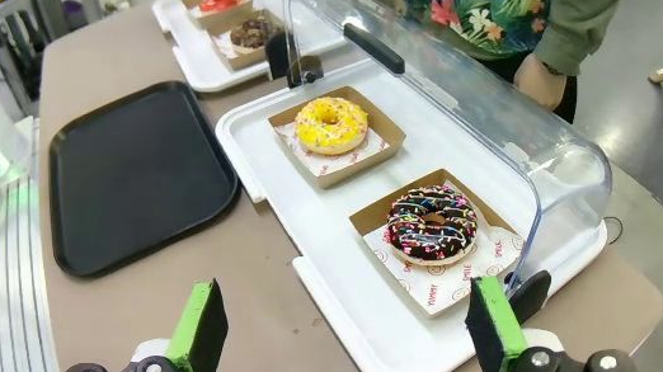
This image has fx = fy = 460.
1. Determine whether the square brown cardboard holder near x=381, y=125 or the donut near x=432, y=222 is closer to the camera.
The donut
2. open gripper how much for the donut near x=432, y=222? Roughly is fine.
9 cm
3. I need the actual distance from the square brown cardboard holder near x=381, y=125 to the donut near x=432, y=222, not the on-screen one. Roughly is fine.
19 cm
